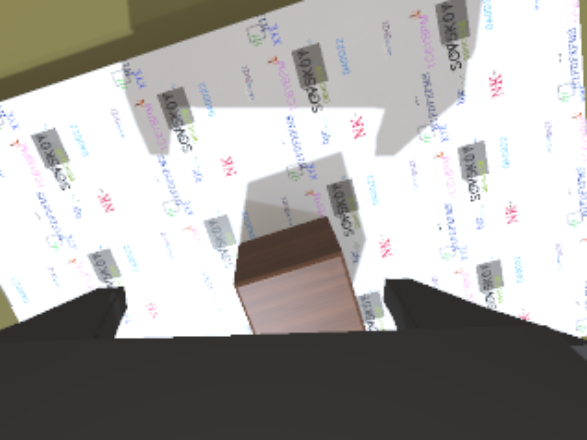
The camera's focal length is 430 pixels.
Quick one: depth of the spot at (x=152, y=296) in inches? 6.9
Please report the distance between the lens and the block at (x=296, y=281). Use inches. 5.4
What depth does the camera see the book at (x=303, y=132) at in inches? 6.2
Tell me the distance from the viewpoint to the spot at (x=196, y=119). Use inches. 6.1
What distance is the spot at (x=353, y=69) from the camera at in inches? 6.0
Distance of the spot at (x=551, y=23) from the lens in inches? 6.0
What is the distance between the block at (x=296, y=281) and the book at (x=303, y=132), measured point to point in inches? 2.2
